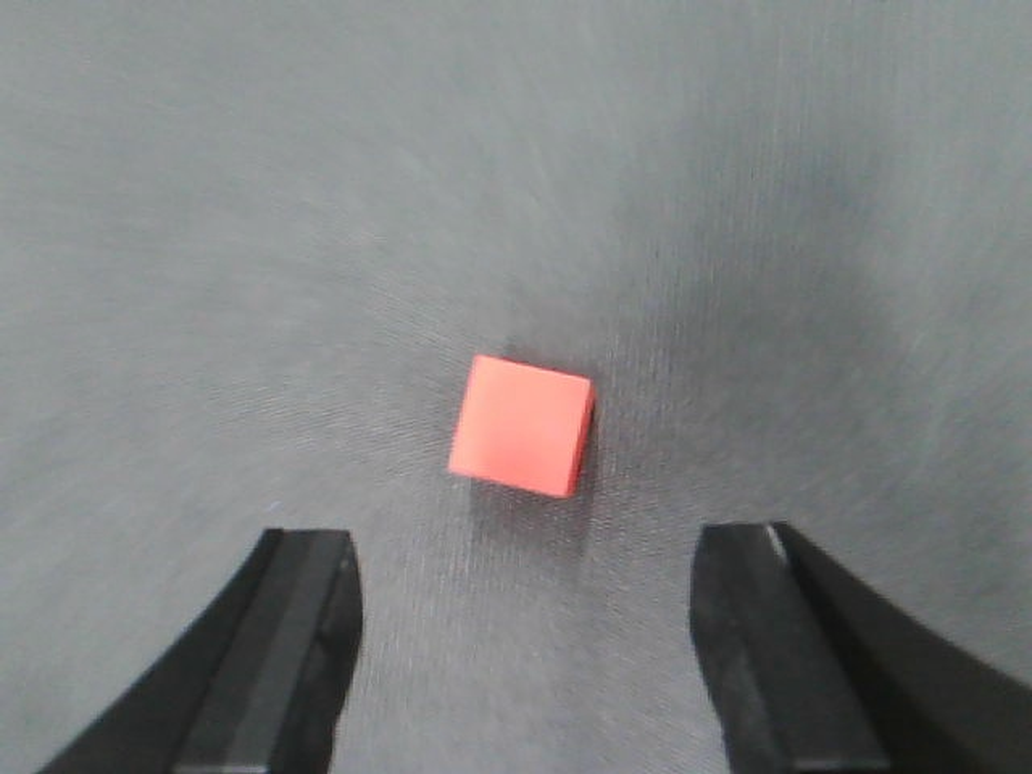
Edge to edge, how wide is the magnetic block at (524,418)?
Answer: 3.5cm wide.
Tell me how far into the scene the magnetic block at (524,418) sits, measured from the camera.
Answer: It's about 22.1cm away.
